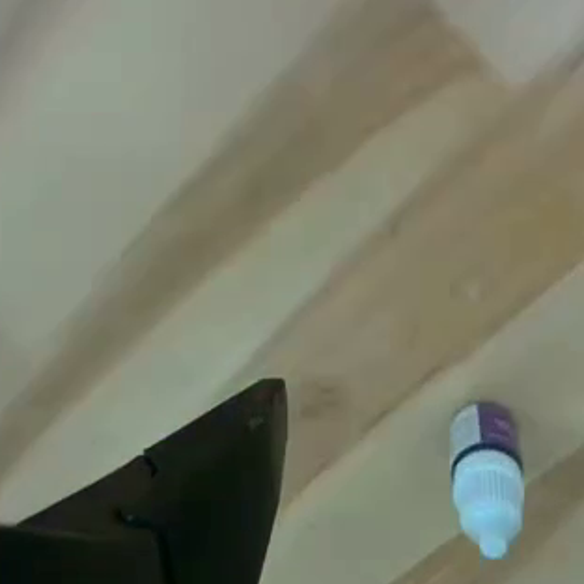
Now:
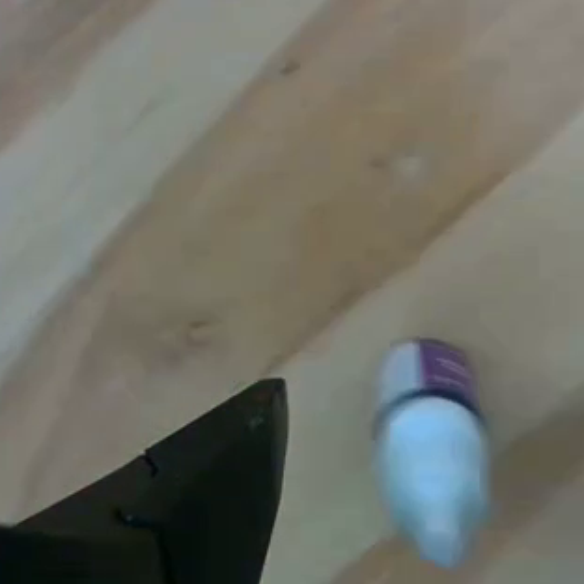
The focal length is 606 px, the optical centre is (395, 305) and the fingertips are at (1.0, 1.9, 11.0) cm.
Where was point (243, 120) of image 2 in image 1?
[363, 260]
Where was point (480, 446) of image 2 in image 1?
[519, 484]
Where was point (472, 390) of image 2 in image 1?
[516, 443]
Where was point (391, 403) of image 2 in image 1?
[460, 452]
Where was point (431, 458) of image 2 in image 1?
[486, 493]
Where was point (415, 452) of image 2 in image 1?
[476, 489]
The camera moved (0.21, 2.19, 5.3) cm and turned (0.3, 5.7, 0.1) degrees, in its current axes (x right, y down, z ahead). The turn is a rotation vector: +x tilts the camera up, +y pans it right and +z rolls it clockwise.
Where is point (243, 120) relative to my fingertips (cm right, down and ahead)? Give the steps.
Match in image 1: (363, 260)
Lens distortion: small
With the camera's turn undone = (363, 260) rotated by (-0.3, -5.7, -0.1) degrees = (302, 263)
Parallax in y = 263 - 120 = 143 px
Pixels from centre = 263 - 305 = -42 px
Depth = (focal length * move down - pixels from centre * move ahead) / parallax = (606 * 2.19 - (-42) * 5.3) / 143 = (1327.14 - (-222.6)) / 143 = 1549.74 / 143 = 10.8 cm
Right of the camera = (x - centre x) * depth / focal length = (243 - 395) * 10.8 / 606 = -2.7 cm
Down from the camera = (y - centre y) * depth / focal length = (120 - 305) * 10.8 / 606 = -3.3 cm
Offset = (right, down, depth) - fingertips = (-2.7, -3.3, 10.8) - (1.0, 1.9, 11.0) = (-3.7, -5.2, -0.2) cm
Between the fingers? no
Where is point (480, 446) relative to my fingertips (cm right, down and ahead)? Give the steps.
Match in image 1: (519, 484)
Lens distortion: small
With the camera's turn undone = (519, 484) rotated by (-0.3, -5.7, -0.1) degrees = (458, 485)
Parallax in y = 485 - 446 = 39 px
Pixels from centre = 485 - 305 = 180 px
Depth = (focal length * move down - pixels from centre * move ahead) / parallax = (606 * 2.19 - 180 * 5.3) / 39 = (1327.14 - 954) / 39 = 373.14 / 39 = 9.6 cm
Right of the camera = (x - centre x) * depth / focal length = (480 - 395) * 9.6 / 606 = 1.3 cm
Down from the camera = (y - centre y) * depth / focal length = (446 - 305) * 9.6 / 606 = 2.2 cm
Offset = (right, down, depth) - fingertips = (1.3, 2.2, 9.6) - (1.0, 1.9, 11.0) = (0.3, 0.3, -1.4) cm
Between the fingers? yes
